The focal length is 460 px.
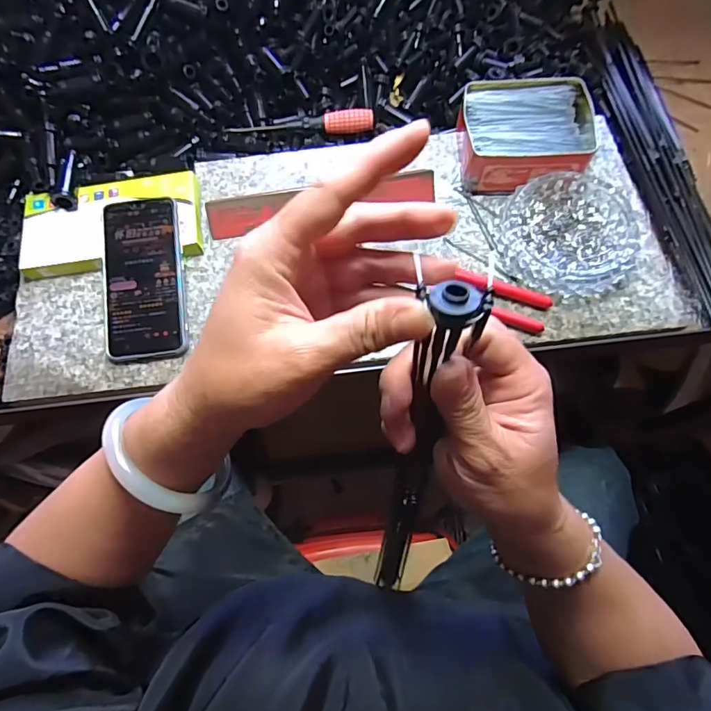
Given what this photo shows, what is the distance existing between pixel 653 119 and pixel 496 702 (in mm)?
589

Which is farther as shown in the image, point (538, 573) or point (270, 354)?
point (538, 573)

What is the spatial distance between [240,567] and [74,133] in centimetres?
49.8

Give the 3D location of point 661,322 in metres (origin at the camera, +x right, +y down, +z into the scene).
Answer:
(0.280, -0.029, 0.444)

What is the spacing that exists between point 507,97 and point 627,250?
0.663 feet

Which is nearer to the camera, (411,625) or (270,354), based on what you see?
(270,354)

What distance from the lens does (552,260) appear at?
45.5 centimetres

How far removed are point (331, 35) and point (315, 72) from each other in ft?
0.144

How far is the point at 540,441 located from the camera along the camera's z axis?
0.703ft

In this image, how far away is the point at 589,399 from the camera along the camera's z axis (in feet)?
3.790

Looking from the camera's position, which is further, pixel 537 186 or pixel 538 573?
pixel 537 186

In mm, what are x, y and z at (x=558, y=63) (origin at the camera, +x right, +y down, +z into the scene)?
(241, -348, 581)

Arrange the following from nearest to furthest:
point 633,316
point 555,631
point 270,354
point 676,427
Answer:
point 270,354
point 555,631
point 633,316
point 676,427

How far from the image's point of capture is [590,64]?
58.7 cm

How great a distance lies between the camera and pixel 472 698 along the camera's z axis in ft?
0.879

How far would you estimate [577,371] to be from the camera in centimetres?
116.4

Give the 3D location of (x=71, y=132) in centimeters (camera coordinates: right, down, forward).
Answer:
(-30.6, -24.0, 49.1)

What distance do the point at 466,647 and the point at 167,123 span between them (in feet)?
1.981

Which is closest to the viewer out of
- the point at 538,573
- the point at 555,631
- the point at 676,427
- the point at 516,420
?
the point at 516,420

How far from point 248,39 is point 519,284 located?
0.420m

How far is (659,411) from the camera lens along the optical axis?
3.575 feet

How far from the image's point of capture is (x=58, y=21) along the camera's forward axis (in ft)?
1.602

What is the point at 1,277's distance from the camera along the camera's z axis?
1.540ft
